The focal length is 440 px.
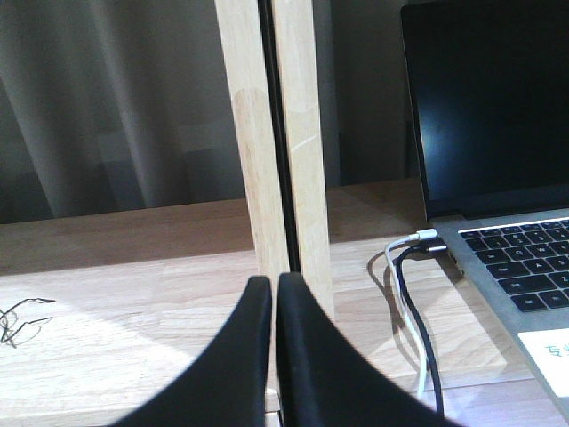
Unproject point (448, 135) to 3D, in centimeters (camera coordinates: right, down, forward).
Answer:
(17.2, -5.9, 43.9)

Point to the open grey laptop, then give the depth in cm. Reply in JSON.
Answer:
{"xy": [498, 160], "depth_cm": 43.9}

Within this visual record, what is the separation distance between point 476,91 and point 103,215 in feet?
1.521

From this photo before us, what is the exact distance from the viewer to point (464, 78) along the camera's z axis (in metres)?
0.437

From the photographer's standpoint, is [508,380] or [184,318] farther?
[184,318]

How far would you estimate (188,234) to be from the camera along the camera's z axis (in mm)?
505

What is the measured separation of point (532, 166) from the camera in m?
0.439

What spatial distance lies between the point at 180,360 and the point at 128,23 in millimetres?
420

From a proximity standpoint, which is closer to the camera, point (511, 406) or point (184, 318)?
point (511, 406)

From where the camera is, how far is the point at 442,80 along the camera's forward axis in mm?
438

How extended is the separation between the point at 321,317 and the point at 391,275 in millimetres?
317

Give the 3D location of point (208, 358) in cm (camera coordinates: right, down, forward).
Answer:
(-1.2, 2.9, 7.8)

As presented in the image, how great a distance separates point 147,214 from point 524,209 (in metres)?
0.430

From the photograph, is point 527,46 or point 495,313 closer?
point 495,313

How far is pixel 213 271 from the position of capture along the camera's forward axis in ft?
1.410

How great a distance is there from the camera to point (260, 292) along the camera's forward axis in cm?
10.4

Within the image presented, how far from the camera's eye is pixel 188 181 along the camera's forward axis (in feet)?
2.140

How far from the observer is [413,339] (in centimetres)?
32.0
